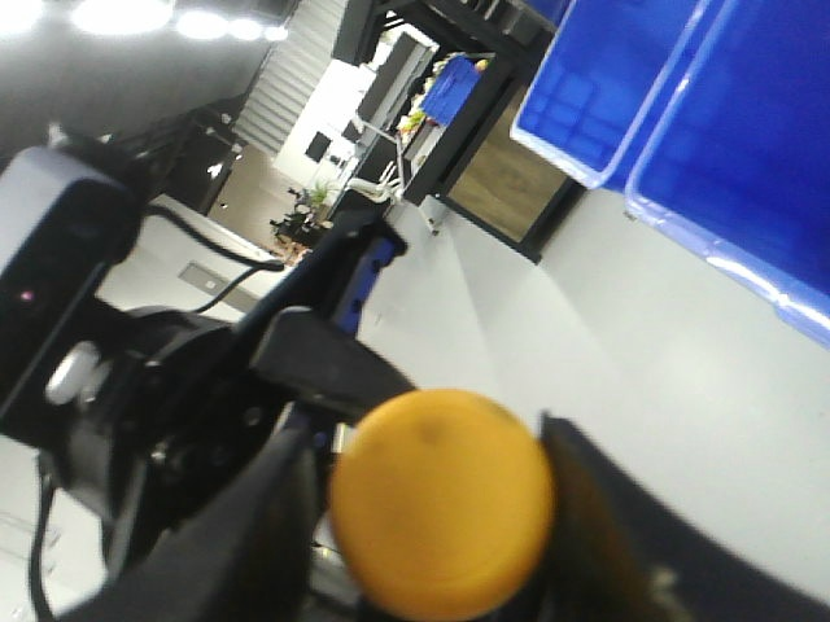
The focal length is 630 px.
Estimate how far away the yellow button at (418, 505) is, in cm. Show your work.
Actual size ≈ 3.6 cm
Edge pixels: (331, 505), (553, 505)
Size in the image = 553 - 331 = 222 px
Depth = focal length · actual size / size in the image = 630 · 3.6 / 222 = 10.2 cm
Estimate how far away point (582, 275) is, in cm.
232.0
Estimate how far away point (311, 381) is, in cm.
16.1
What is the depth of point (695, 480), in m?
1.336
